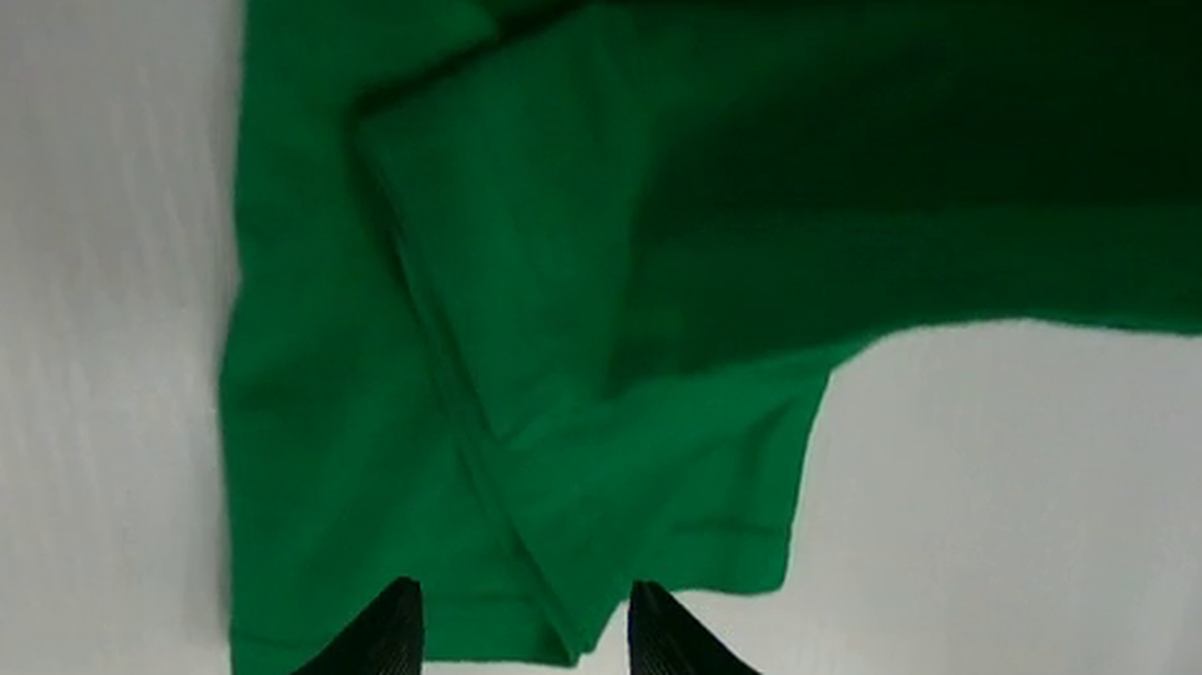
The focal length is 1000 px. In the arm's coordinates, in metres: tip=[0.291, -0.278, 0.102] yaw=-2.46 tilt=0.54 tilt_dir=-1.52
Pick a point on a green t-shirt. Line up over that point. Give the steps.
Green t-shirt: pixel (611, 147)
Spot straight below the gripper: (401, 408)
Error right in the image ~ 0.047 m
Error up in the image ~ 0.053 m
Image right, in the arm's axes = (cos(yaw), sin(yaw)) = (cos(-2.46), sin(-2.46)) = (-0.777, -0.630)
Image up, in the arm's axes = (-sin(yaw), cos(yaw)) = (0.630, -0.777)
Move = error right * image right + error up * image up = 0.047 * (-0.777, -0.630) + 0.053 * (0.630, -0.777) = (-0.003, -0.071) m
Goal = tip + move = (0.291, -0.278) + (-0.003, -0.071) = (0.288, -0.349) m
Distance to move = sqrt((-0.003)**2 + (-0.071)**2) = 0.071 m
Lined up before moving (within 0.02 m)? 0.071 >= 0.02, so no
